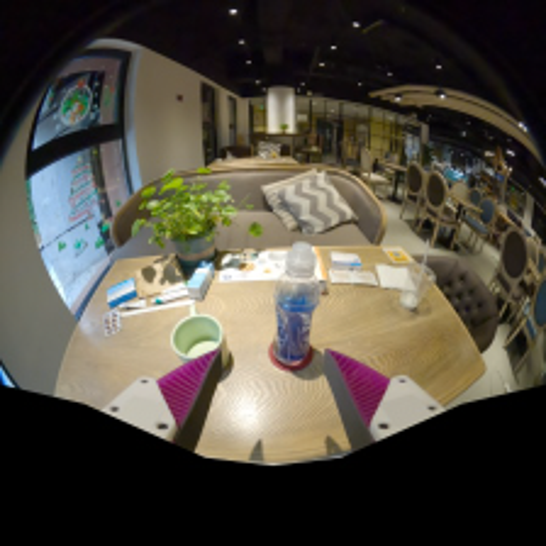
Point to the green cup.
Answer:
column 198, row 337
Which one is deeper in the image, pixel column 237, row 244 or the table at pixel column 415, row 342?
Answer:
pixel column 237, row 244
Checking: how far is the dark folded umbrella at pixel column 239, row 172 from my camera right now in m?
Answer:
not found
